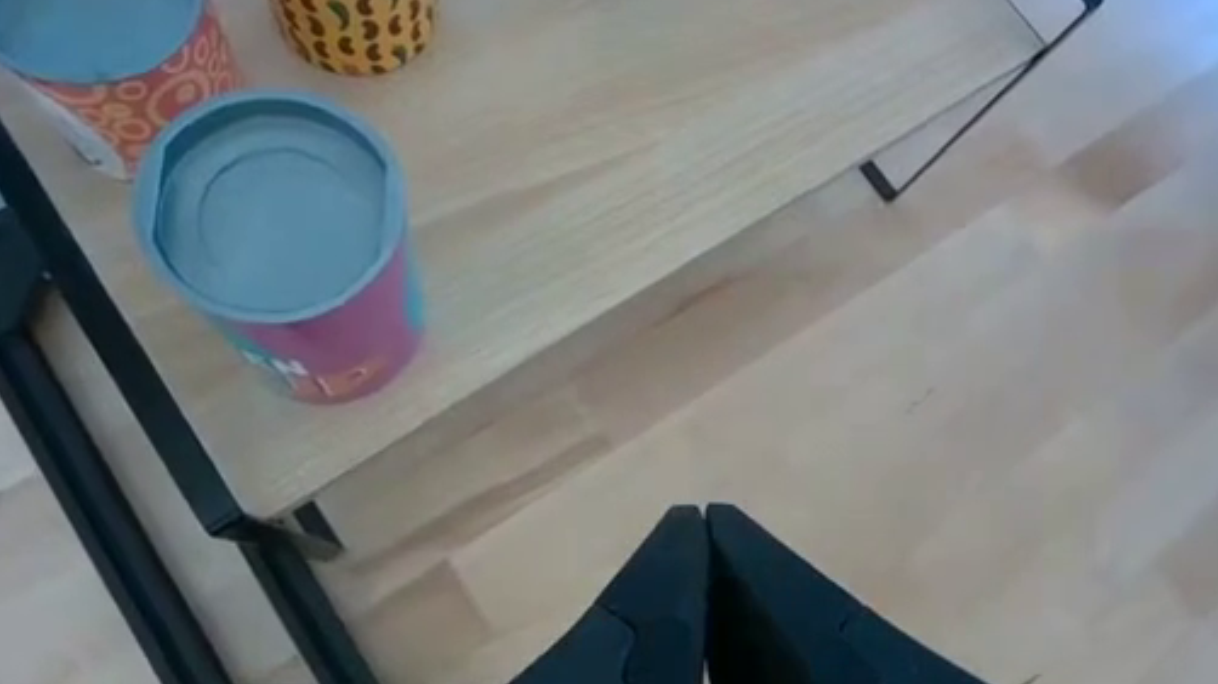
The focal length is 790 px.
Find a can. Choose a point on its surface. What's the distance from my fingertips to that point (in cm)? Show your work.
Where the fingertips would meet: pixel (696, 538), depth ≈ 11.0 cm
Can: pixel (268, 209), depth ≈ 19.5 cm
Forward = object depth - fingertip depth = 19.5 - 11.0 = 8.5 cm
Right of the fingertips ≈ -9.9 cm
Down from the fingertips ≈ -6.7 cm
Total distance = √(forward² + right² + down²) = √(8.5² + (-9.9)² + (-6.7)²) = 14.7 cm
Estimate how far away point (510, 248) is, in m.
0.295
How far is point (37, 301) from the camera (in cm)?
37.9
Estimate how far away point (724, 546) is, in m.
0.090
